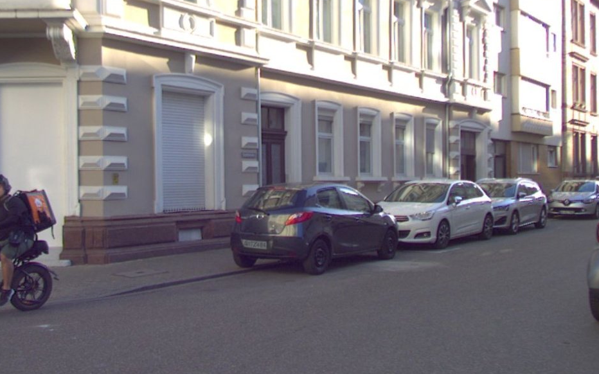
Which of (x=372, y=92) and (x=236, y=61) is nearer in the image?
(x=236, y=61)

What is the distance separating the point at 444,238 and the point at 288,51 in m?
5.83

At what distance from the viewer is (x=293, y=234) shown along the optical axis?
10.0m

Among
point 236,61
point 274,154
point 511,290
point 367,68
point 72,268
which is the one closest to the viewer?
point 511,290

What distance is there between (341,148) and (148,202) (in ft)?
24.0

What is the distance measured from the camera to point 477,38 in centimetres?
2544

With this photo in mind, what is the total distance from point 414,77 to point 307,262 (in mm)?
12793

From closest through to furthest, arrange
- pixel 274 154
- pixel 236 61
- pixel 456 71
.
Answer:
1. pixel 236 61
2. pixel 274 154
3. pixel 456 71

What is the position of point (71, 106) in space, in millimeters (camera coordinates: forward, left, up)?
(11264, 4145, 1431)

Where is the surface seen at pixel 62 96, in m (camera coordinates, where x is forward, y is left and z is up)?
(11.44, 4.40, 1.63)

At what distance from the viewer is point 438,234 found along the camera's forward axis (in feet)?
45.9

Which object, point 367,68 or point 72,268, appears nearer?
point 72,268

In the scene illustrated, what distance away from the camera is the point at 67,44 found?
10.6 metres

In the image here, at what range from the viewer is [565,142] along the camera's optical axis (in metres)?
34.9

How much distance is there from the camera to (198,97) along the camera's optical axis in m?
13.7

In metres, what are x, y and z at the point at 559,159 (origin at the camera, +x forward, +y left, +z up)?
(34.15, -12.99, 1.40)

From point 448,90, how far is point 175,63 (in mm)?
13236

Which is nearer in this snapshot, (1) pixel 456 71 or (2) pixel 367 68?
(2) pixel 367 68

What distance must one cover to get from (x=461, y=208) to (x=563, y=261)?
10.6 feet

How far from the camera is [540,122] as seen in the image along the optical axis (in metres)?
30.6

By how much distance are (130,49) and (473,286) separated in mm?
7325

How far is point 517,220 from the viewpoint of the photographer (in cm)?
1792

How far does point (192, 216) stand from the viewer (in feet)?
43.1
